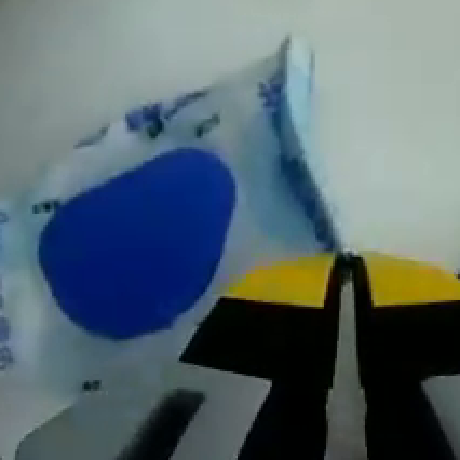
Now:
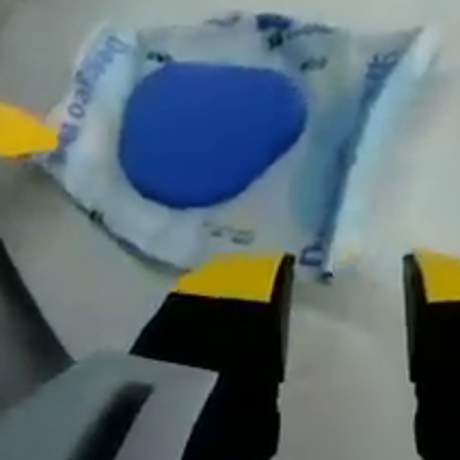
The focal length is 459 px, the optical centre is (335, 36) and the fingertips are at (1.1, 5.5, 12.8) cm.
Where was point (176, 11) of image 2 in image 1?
[90, 97]
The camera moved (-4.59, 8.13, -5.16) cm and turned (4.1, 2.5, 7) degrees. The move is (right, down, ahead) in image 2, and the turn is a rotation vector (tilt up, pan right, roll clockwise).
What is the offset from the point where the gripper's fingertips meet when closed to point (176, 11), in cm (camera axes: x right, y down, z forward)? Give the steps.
In image 1: (90, 97)
Lens distortion: large, but it has little effect on this depth
With the camera's turn undone = (90, 97) rotated by (-4.1, -2.5, -7) degrees = (72, 165)
Parallax in y = 165 − 11 = 154 px
Pixels from centre = 165 − 36 = 129 px
Depth = (focal length × move down − pixels from centre × move ahead) ÷ parallax = (459 × 8.13 − 129 × (-5.16)) ÷ 154 = (3731.67 − (-665.64)) ÷ 154 = 4397.31 ÷ 154 = 28.6 cm
Right of the camera ≈ -10.4 cm
Down from the camera ≈ -1.6 cm
Offset = (right, down, depth) − fingertips = (-10.4, -1.6, 28.6) − (1.1, 5.5, 12.8) = (-11.5, -7.1, 15.8) cm
Would closing now pinch that exact spot? no
